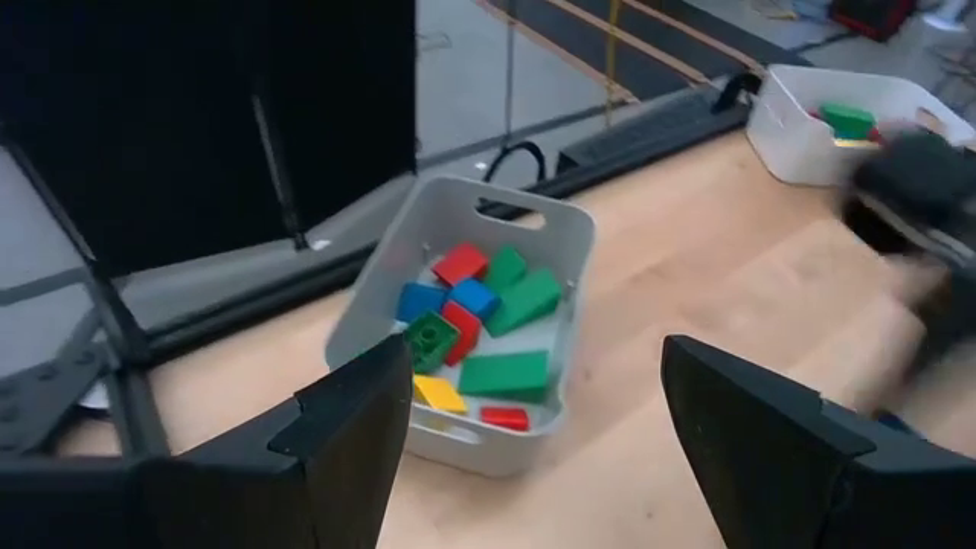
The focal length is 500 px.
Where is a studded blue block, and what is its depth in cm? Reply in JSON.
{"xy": [421, 298], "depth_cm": 38.6}
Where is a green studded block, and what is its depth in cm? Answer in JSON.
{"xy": [432, 336], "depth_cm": 36.1}
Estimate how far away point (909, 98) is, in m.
0.61
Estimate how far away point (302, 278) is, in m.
0.39
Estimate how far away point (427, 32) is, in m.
2.84
